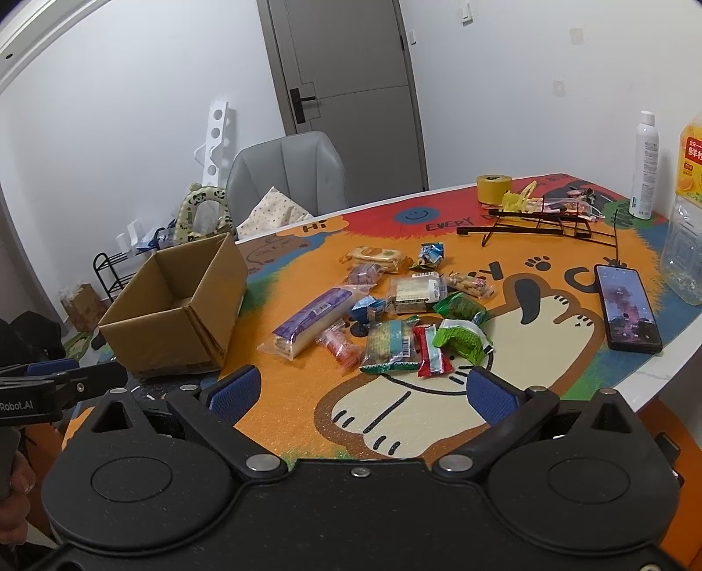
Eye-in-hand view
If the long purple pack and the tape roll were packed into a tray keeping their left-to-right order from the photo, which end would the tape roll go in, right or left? right
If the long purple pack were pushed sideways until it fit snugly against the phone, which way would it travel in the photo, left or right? right
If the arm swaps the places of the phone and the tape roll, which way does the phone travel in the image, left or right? left
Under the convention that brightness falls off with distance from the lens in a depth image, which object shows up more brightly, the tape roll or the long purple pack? the long purple pack
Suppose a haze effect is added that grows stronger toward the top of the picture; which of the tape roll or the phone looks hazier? the tape roll
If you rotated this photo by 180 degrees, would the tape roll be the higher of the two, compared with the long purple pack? no
